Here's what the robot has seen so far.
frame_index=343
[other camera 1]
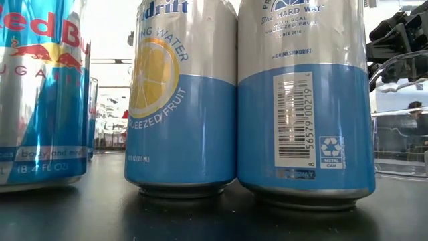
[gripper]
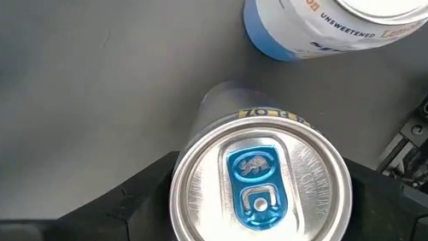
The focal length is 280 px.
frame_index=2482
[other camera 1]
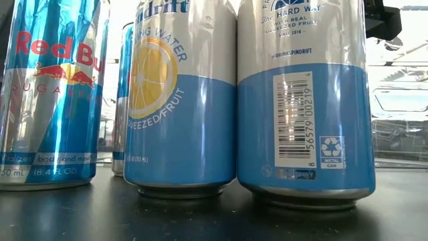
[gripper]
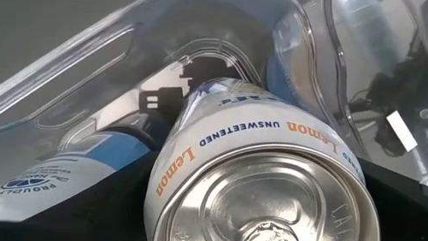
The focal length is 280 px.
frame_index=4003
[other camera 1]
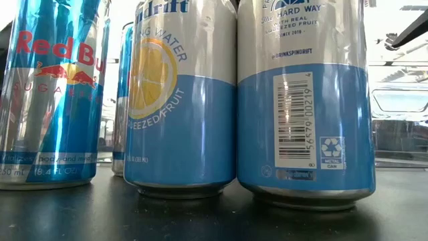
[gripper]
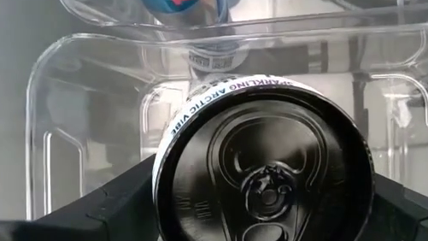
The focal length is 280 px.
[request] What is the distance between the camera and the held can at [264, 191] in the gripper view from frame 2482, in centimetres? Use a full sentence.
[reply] The depth of the held can at [264, 191] in the gripper view from frame 2482 is 6.7 centimetres.
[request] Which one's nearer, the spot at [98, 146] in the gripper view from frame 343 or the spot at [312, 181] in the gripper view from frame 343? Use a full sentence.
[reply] Between the spot at [98, 146] in the gripper view from frame 343 and the spot at [312, 181] in the gripper view from frame 343, the one closer to the camera is the spot at [312, 181] in the gripper view from frame 343.
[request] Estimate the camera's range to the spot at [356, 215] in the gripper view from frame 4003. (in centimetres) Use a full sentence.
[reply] The scene depth at the spot at [356, 215] in the gripper view from frame 4003 is 7.2 centimetres.
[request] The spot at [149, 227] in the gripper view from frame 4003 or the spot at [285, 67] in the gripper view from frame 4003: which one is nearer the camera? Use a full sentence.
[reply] Of the spot at [149, 227] in the gripper view from frame 4003 and the spot at [285, 67] in the gripper view from frame 4003, the lower depth value goes to the spot at [149, 227] in the gripper view from frame 4003.
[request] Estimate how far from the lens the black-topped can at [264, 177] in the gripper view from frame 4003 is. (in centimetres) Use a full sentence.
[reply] The black-topped can at [264, 177] in the gripper view from frame 4003 sits 6.9 centimetres from the camera.
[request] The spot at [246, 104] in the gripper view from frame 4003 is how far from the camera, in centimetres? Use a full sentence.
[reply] The estimated depth of the spot at [246, 104] in the gripper view from frame 4003 from the camera is 6.7 centimetres.
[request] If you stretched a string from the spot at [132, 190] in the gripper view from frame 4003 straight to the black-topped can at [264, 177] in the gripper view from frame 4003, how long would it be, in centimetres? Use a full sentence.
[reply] A string stretched from the spot at [132, 190] in the gripper view from frame 4003 to the black-topped can at [264, 177] in the gripper view from frame 4003 would measure 3.5 centimetres.
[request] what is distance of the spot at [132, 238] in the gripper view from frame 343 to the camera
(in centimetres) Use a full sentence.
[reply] The spot at [132, 238] in the gripper view from frame 343 appears at a camera distance of 6.3 centimetres.
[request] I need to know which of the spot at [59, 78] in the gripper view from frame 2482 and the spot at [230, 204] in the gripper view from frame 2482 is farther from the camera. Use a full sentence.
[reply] Given the spot at [59, 78] in the gripper view from frame 2482 and the spot at [230, 204] in the gripper view from frame 2482, the farther one from the lens is the spot at [59, 78] in the gripper view from frame 2482.
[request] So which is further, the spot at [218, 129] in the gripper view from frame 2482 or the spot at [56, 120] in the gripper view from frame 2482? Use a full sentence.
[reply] Of the pair the spot at [218, 129] in the gripper view from frame 2482 and the spot at [56, 120] in the gripper view from frame 2482, the one farther out is the spot at [56, 120] in the gripper view from frame 2482.
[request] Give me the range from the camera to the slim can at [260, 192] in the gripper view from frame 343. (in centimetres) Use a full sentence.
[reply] The slim can at [260, 192] in the gripper view from frame 343 has a depth from the camera of 7.6 centimetres.
